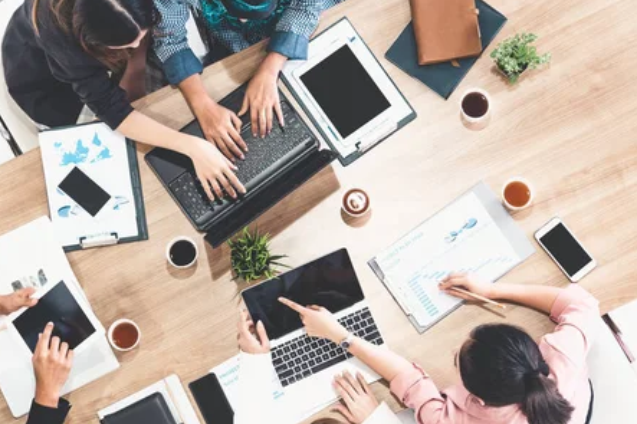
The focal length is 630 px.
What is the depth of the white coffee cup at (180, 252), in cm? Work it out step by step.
Opposite edges: (165, 253), (198, 253)
Actual size across the view ≈ 8.5 cm
Apparent size = 198 − 165 = 33 px
Distance from the camera = focal length × actual size ÷ apparent size = 630 × 8.5 ÷ 33 = 162.3 cm
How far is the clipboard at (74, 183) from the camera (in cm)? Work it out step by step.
Opposite edges: (85, 123), (102, 245)
Actual size across the view ≈ 32.4 cm
Apparent size = √((102 − 85)² + (245 − 123)²) = 123 px
Distance from the camera = focal length × actual size ÷ apparent size = 630 × 32.4 ÷ 123 = 166.0 cm
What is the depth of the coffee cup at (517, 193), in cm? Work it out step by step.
Opposite edges: (517, 178), (517, 212)
Actual size across the view ≈ 8.8 cm
Apparent size = 212 − 178 = 34 px
Distance from the camera = focal length × actual size ÷ apparent size = 630 × 8.8 ÷ 34 = 163.1 cm
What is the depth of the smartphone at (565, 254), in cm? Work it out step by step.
Opposite edges: (544, 225), (586, 275)
Actual size across the view ≈ 17.1 cm
Apparent size = √((586 − 544)² + (275 − 225)²) = 65 px
Distance from the camera = focal length × actual size ÷ apparent size = 630 × 17.1 ÷ 65 = 165.7 cm
